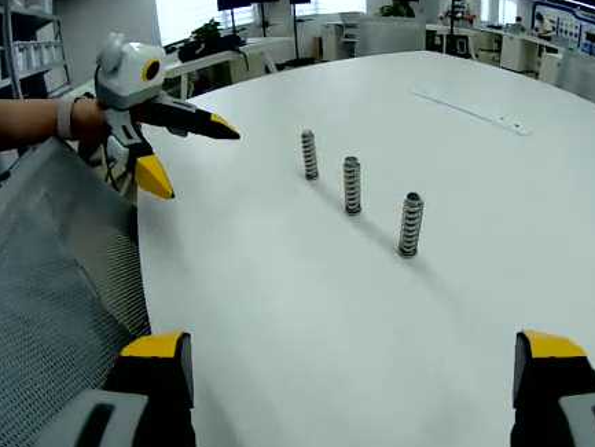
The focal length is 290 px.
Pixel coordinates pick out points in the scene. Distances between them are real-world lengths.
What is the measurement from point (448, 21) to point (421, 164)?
166.33 inches

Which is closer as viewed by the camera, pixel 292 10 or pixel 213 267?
pixel 213 267

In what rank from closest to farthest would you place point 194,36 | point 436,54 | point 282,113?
1. point 282,113
2. point 436,54
3. point 194,36

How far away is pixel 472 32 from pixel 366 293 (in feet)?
13.951

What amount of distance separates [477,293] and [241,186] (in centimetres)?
28.3

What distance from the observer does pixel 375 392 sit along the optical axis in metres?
0.154

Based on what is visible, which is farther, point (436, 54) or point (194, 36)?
point (194, 36)

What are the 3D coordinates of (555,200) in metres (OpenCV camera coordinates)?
(0.301, -0.022, 0.241)

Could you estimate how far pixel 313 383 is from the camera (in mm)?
167

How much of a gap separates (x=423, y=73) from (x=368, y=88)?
245 mm

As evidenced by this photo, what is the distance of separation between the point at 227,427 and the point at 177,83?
2.502m

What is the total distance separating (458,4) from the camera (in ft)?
8.921

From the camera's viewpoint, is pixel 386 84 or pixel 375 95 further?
pixel 386 84

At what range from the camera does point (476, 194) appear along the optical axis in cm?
27.4

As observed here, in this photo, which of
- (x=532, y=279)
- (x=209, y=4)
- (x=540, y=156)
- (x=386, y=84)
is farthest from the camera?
(x=209, y=4)

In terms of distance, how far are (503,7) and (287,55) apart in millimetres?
5467

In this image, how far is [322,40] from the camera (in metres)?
4.120

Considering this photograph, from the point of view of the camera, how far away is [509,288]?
183 millimetres

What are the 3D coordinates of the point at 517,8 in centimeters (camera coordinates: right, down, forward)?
(515.0, -534.5, 408.8)

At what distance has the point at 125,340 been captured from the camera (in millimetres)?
242

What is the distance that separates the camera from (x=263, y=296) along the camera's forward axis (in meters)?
0.227

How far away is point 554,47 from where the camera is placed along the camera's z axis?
8.193 ft

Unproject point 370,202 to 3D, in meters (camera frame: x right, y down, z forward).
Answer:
(0.075, -0.021, 0.292)
